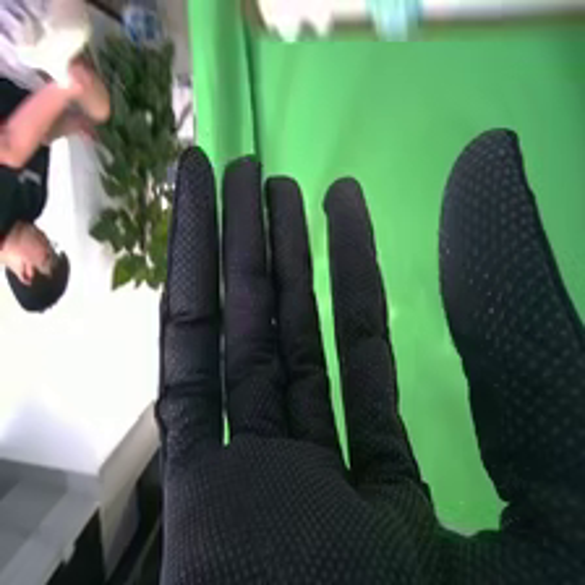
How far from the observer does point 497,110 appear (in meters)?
1.055

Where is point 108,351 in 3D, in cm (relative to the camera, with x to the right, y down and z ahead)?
(-173.6, 31.7, 271.9)

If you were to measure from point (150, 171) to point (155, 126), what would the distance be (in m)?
0.223

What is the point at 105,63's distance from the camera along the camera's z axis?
91.50 inches

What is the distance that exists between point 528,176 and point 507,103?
16.7 cm

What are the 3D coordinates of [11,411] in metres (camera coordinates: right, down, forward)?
(-2.495, 0.598, 2.577)

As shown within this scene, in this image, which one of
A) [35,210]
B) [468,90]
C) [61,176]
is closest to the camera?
[468,90]

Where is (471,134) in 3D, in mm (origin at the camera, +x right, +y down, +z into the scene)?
(648, -324, 1079)

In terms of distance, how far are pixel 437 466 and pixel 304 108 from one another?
0.999 meters

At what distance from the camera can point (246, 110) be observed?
118.9 centimetres

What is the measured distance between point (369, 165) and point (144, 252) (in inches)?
91.65

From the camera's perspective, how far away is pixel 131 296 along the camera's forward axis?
301.7 cm

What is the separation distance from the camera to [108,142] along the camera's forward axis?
93.39 inches

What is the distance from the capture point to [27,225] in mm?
1527

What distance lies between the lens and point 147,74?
2381mm

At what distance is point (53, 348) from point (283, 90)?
8.232 feet

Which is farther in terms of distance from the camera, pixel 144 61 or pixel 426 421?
pixel 144 61

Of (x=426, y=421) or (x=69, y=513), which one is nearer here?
(x=426, y=421)

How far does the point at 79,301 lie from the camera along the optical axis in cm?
242.9

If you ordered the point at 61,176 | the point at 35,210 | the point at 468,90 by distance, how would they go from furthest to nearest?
1. the point at 61,176
2. the point at 35,210
3. the point at 468,90

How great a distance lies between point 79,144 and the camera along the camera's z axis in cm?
238.0

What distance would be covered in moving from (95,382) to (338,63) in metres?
2.602

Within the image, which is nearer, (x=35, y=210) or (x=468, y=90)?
(x=468, y=90)
